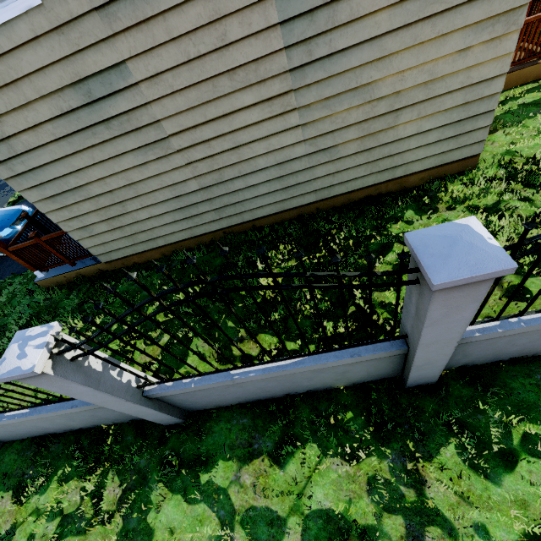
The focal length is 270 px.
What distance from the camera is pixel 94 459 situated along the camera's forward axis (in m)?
3.87

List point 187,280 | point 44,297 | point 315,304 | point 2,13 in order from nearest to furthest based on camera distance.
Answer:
point 315,304
point 2,13
point 187,280
point 44,297

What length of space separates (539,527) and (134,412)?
4.13m

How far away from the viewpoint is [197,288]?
5.27 metres

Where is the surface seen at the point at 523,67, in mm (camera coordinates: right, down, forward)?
(5645, -4533, 6031)

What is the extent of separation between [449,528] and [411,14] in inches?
221

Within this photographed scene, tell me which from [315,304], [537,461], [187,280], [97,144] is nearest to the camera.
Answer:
[315,304]

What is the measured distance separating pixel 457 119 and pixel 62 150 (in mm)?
6311

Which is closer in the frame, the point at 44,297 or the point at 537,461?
the point at 537,461

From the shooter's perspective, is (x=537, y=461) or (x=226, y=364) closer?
(x=537, y=461)

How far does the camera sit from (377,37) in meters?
3.49

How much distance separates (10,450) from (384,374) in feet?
19.3

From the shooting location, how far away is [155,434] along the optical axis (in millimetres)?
3842

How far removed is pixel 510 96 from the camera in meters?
6.12

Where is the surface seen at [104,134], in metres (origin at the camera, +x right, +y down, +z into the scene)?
(-2.54, -2.08, 4.14)

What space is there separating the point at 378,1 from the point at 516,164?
3.70 m

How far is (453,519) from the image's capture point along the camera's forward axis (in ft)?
8.32

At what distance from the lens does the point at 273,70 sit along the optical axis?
3672mm

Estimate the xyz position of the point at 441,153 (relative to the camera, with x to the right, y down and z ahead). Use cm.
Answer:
(303, -207, 479)

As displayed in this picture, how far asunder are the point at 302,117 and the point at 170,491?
5441 millimetres

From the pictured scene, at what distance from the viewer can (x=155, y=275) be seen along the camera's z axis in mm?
5953

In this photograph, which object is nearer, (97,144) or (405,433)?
(405,433)

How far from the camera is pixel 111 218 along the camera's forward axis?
5.34 meters
